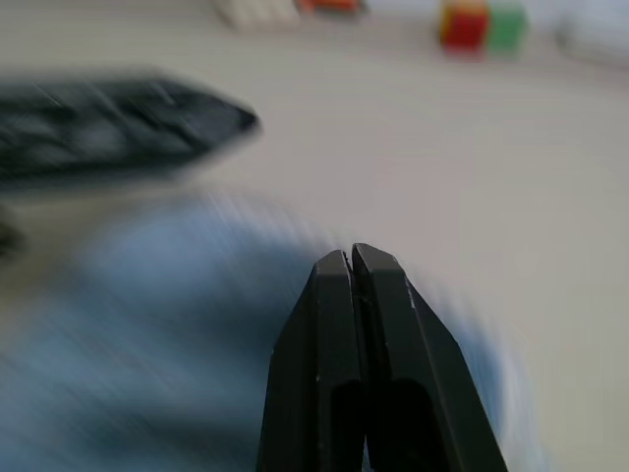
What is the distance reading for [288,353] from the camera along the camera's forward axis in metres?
0.067

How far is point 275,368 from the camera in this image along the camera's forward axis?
0.065m

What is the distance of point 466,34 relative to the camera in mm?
408

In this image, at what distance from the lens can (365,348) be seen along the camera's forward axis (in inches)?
2.67

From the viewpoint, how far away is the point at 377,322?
6.7 centimetres

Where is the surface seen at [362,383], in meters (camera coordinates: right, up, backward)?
(0.008, -0.023, -0.060)

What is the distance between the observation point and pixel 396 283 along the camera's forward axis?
7.4cm

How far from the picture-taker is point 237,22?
441 mm

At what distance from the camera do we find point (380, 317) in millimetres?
67

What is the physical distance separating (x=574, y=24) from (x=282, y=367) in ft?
1.740

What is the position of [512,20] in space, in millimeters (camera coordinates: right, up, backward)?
(216, 228, -410)

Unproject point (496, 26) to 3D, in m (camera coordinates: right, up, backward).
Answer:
(0.200, 0.223, -0.412)

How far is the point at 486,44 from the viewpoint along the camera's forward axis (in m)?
0.416
